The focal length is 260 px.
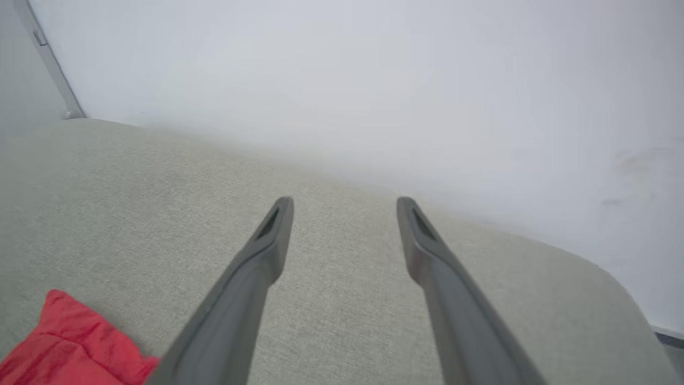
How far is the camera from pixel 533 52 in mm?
397

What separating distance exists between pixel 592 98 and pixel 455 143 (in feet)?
0.727

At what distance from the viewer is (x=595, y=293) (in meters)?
0.344

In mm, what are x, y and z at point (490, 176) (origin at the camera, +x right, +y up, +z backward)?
(314, 19, -531)

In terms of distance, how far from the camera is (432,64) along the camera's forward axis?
0.447 meters

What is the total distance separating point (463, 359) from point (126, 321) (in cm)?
30.5

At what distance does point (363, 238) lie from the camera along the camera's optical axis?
1.162ft

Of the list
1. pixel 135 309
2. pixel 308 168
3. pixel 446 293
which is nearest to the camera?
pixel 446 293

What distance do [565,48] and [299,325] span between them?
535mm

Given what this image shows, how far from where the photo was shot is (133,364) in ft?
0.662

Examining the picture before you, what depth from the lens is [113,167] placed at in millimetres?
409

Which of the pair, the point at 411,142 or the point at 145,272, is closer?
the point at 145,272

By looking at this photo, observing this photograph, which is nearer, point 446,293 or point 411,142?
point 446,293

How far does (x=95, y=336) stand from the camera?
206mm

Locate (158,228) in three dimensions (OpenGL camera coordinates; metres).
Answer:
(-0.228, -0.054, -0.322)

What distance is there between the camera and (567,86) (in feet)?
1.338

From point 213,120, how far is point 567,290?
0.777 metres

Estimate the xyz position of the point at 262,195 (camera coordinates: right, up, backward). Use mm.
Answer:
(-119, -15, -397)

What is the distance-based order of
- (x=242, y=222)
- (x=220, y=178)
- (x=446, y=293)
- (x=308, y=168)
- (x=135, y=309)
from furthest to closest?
(x=308, y=168) > (x=220, y=178) > (x=242, y=222) > (x=135, y=309) > (x=446, y=293)

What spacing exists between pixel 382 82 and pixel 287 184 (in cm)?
26.0

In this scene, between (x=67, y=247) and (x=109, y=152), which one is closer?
(x=67, y=247)

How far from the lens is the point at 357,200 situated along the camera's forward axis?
0.430 metres

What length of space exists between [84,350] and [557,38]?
67.2 centimetres
